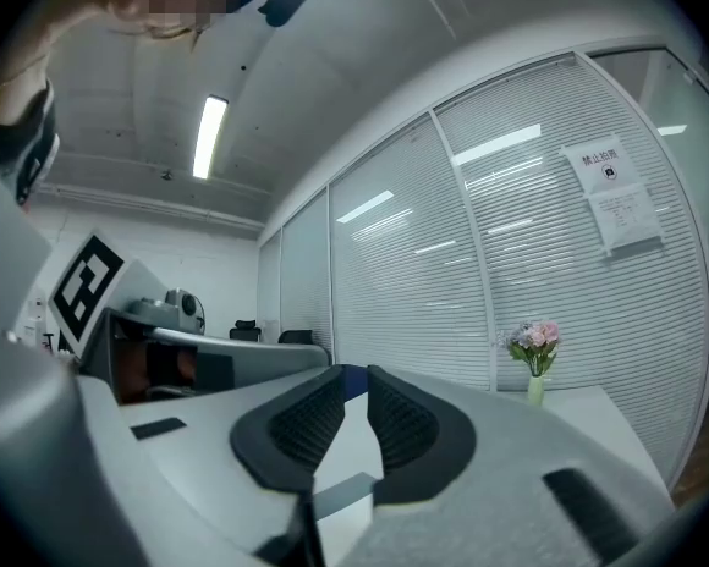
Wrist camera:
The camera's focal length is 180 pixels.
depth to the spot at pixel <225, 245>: 2.86 m
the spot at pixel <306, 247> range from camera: 1.84 m
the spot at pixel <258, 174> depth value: 2.76 m
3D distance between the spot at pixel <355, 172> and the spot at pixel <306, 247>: 0.86 m
